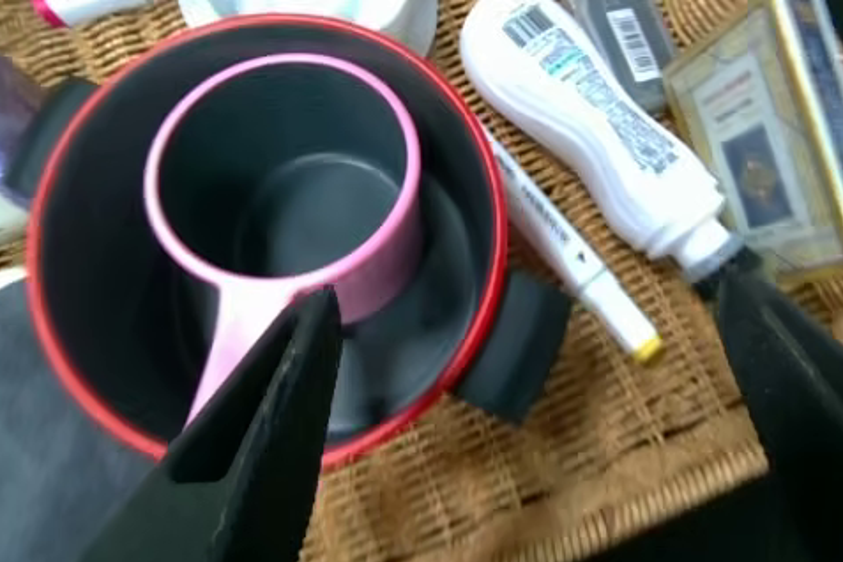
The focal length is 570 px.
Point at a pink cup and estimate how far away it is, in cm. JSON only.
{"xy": [287, 165], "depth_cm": 22.7}
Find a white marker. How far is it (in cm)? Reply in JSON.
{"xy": [541, 223], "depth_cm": 22.7}
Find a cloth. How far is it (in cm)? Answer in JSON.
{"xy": [30, 474], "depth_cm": 18.3}
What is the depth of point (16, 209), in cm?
19.9
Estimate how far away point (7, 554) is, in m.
0.176
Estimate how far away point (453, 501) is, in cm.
22.3
